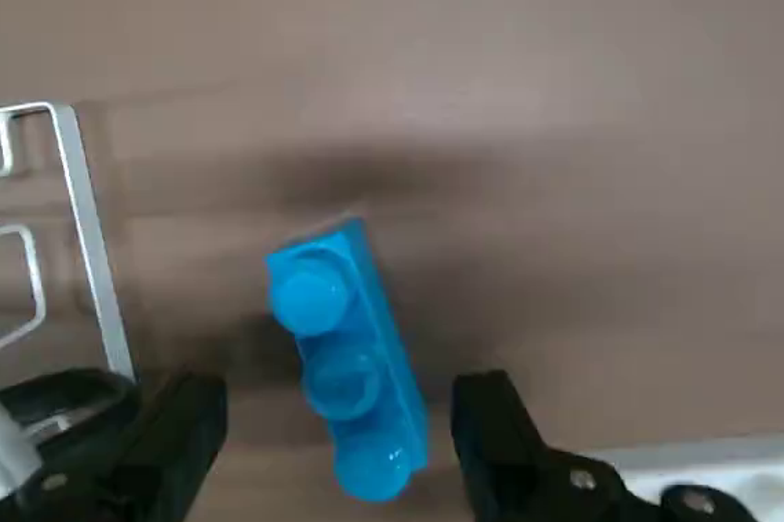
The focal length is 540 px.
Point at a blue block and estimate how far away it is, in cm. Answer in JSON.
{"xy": [327, 292], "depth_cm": 17.4}
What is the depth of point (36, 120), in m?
0.23
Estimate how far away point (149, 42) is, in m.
0.22
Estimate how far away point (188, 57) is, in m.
0.22
